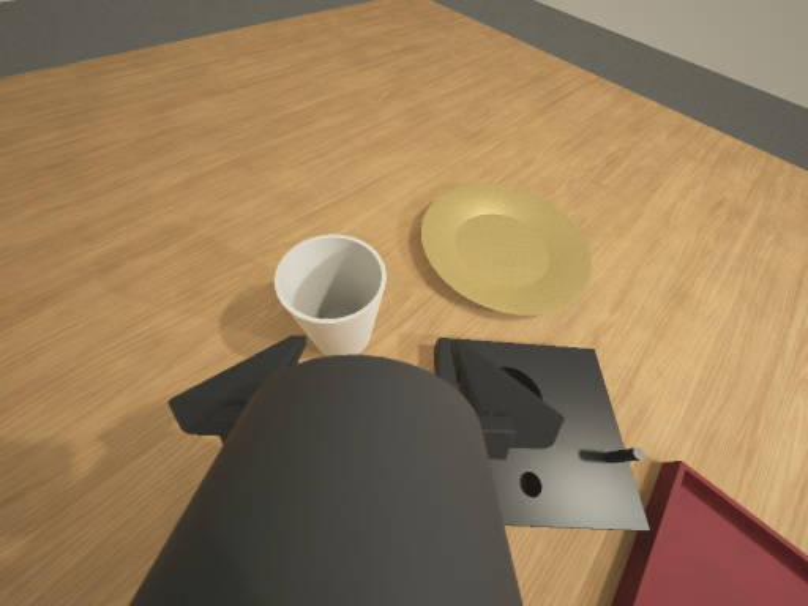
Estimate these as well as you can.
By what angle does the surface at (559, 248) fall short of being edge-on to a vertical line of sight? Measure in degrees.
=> 70
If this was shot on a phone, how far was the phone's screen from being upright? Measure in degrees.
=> 58
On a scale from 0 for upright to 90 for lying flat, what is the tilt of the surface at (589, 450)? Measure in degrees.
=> 90
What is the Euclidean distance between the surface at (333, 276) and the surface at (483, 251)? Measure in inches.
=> 6.9
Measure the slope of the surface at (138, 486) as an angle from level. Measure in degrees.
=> 0
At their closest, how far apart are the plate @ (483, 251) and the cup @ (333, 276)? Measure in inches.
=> 3.1
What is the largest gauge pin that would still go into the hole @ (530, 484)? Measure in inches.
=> 0.6
